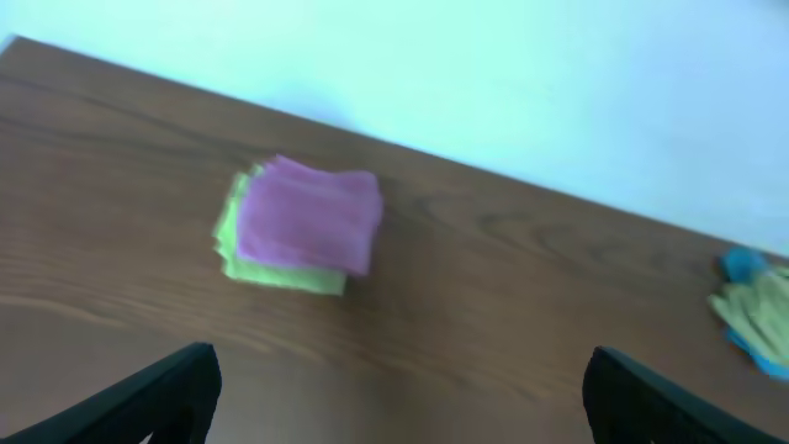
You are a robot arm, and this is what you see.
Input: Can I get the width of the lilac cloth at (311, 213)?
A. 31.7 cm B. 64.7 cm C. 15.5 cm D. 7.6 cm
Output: C. 15.5 cm
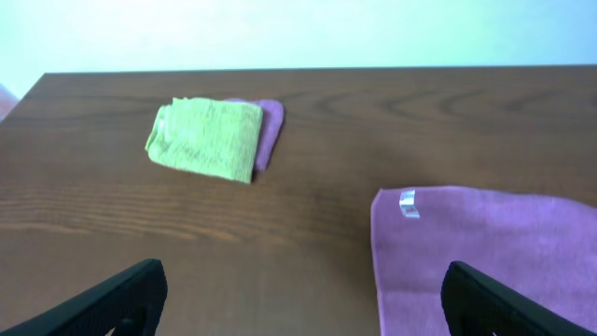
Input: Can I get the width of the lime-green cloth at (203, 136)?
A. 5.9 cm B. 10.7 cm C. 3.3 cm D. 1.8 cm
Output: B. 10.7 cm
